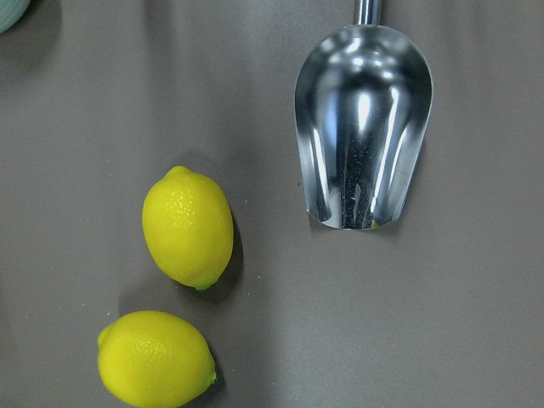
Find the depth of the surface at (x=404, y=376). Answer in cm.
31.4 cm

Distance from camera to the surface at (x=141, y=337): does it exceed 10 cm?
Yes

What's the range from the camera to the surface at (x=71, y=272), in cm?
34.5 cm

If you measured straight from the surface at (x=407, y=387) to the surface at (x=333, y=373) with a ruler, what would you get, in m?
0.059 m

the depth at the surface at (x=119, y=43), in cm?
34.2 cm

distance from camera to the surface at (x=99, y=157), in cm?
34.3 cm

